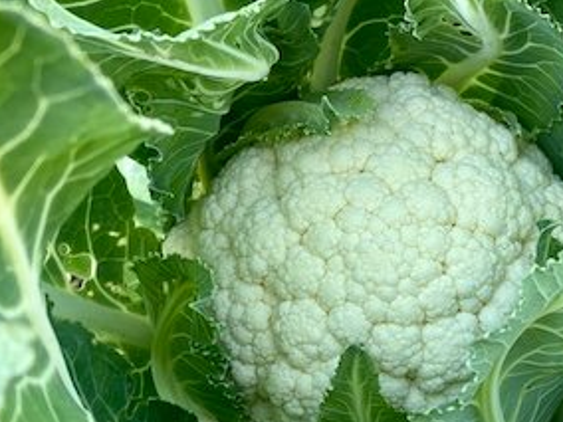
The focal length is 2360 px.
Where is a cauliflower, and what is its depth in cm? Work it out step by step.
Position in the image: (369, 252)
Endpoints: (230, 355), (520, 141)
Apparent span = √((520 - 230)² + (355 - 141)²) = 360 px
Real span ≈ 14.3 cm
Depth = focal length × real span / apparent span = 2360 × 14.3 / 360 = 93.7 cm
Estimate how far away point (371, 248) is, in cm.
92.8
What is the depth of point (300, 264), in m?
0.93
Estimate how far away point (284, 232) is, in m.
0.94
